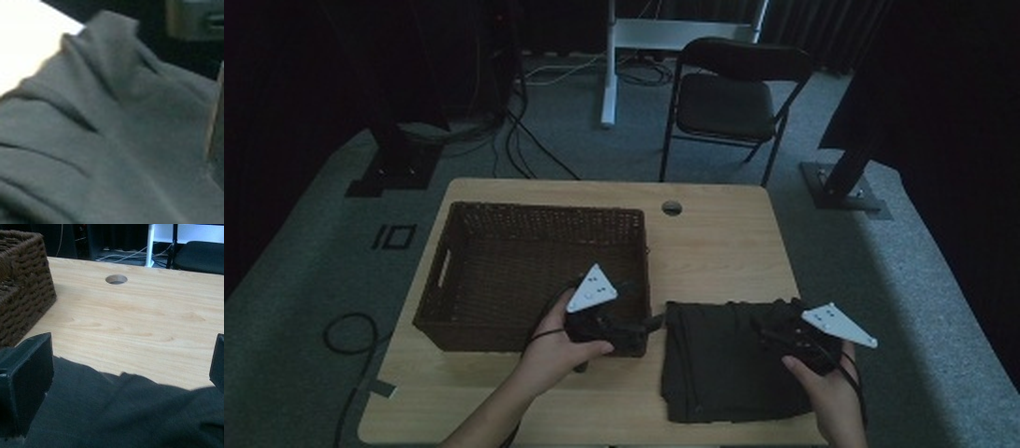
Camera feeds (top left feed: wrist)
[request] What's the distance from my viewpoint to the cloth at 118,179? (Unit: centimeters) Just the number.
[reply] 30.1
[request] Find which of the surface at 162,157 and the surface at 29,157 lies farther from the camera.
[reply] surface at 162,157
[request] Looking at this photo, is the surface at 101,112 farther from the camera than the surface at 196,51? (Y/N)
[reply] N
